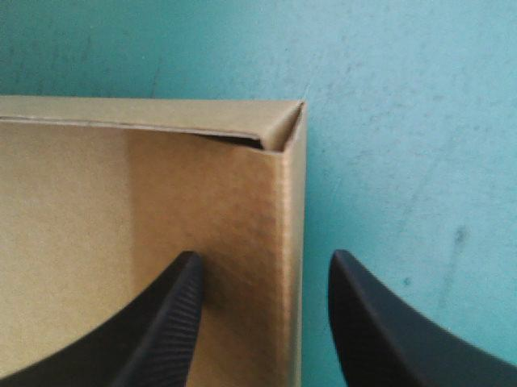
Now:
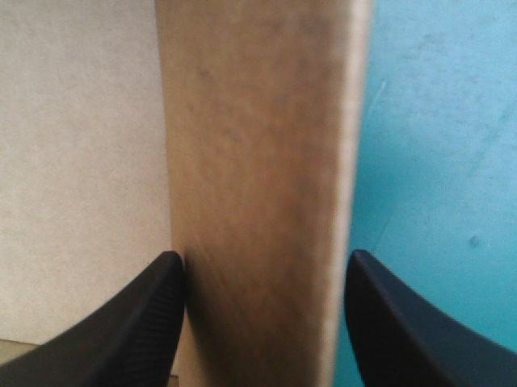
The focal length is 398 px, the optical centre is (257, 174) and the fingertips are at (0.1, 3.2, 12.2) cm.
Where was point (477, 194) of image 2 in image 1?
[404, 249]
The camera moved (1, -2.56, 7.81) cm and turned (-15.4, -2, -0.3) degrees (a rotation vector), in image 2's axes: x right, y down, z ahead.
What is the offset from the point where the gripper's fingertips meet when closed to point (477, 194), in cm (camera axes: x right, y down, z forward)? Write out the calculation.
In image 1: (404, 249)
Lens distortion: small
Corrected for the turn = (404, 249) rotated by (15.4, 2, 0.3) degrees = (418, 142)
Parallax in x = 418 - 477 = -59 px
Pixels from centre = 418 - 257 = 161 px
Depth = (focal length * move right - pixels from centre * move ahead) / parallax = (398 * 1 - 161 * 7.81) / (-59) = (398 - 1257.41) / (-59) = -859.41 / (-59) = 14.6 cm
Right of the camera = (x - centre x) * depth / focal length = (477 - 257) * 14.6 / 398 = 8.1 cm
Down from the camera = (y - centre y) * depth / focal length = (194 - 174) * 14.6 / 398 = 0.7 cm
From the fingertips = (right, down, depth) - fingertips = (8.1, 0.7, 14.6) - (0.1, 3.2, 12.2) = (8.0, -2.5, 2.4) cm
Between the fingers? no
